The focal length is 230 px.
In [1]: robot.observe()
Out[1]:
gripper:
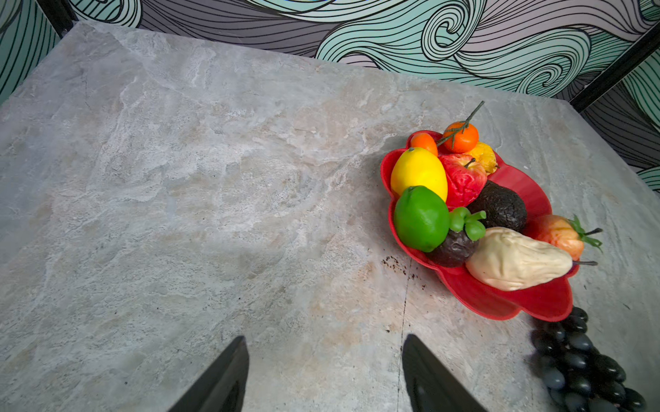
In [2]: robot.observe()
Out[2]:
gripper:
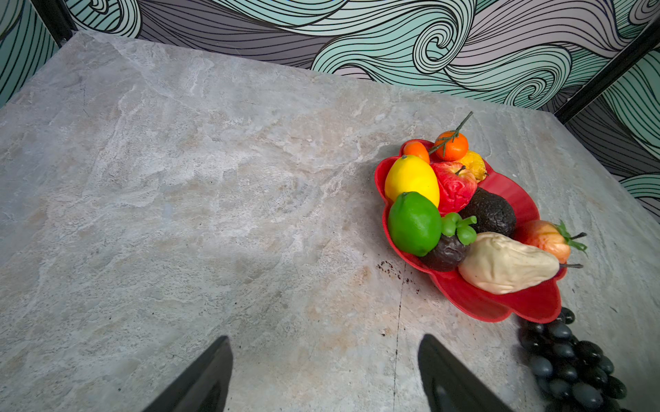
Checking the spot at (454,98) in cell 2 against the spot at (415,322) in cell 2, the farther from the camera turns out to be the spot at (454,98) in cell 2.
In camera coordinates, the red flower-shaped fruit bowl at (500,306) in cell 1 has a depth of 23.2 cm.
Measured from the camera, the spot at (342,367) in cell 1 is 21.7 cm away.
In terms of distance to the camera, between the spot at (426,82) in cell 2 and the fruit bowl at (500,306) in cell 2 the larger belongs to the spot at (426,82) in cell 2.
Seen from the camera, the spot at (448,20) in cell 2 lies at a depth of 48.8 cm.
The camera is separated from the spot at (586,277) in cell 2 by 35.4 cm.
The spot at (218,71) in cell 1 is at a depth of 40.0 cm.
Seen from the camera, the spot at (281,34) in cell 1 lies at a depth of 47.1 cm.
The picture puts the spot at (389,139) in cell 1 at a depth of 40.0 cm.
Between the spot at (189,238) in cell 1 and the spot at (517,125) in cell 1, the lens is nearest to the spot at (189,238) in cell 1.
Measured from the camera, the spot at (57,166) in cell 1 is 25.9 cm away.
